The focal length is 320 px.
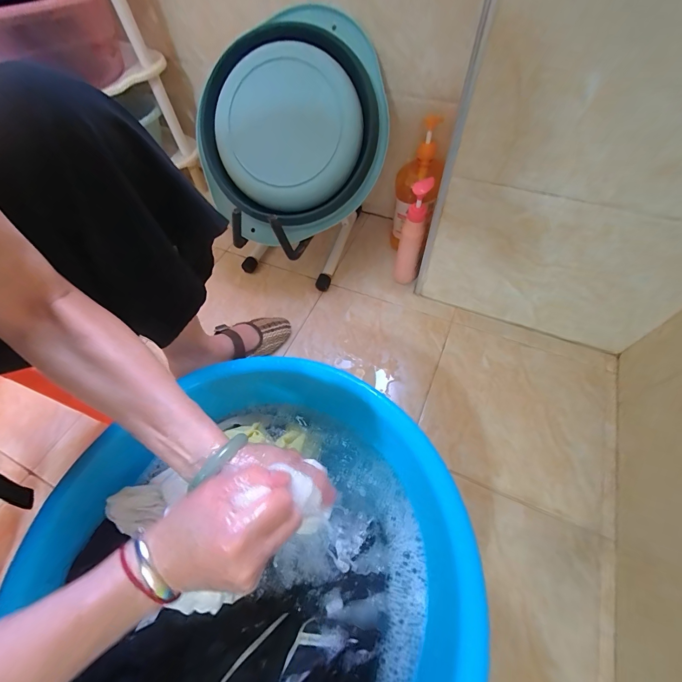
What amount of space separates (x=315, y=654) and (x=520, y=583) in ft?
0.962

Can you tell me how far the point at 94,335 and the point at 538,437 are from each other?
0.643 metres

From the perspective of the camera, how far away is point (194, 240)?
1.173ft

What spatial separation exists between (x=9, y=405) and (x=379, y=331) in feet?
2.440

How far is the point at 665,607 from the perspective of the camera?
1.227 feet

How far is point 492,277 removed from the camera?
23.59 inches

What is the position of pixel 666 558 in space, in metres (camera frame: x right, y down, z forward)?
(0.405, 0.270, 0.393)

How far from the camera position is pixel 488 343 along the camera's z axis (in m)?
0.649

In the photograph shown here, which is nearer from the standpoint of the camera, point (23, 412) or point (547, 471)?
point (547, 471)

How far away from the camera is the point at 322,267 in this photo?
2.555 ft

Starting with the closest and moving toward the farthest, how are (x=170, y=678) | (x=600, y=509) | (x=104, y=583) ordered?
(x=104, y=583) < (x=170, y=678) < (x=600, y=509)

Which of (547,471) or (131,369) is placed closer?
(131,369)

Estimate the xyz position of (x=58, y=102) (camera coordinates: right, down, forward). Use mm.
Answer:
(-215, -181, 241)

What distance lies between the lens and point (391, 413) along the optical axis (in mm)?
413

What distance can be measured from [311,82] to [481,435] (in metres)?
0.704

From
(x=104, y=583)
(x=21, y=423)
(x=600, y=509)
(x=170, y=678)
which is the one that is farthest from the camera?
(x=21, y=423)

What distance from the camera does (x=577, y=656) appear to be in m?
0.406

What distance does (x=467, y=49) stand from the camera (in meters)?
0.451

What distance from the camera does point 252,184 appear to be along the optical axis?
2.011ft

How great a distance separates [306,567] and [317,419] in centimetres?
19.3

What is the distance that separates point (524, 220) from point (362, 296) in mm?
349

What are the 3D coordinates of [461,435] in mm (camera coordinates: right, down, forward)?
(212, 167, 558)
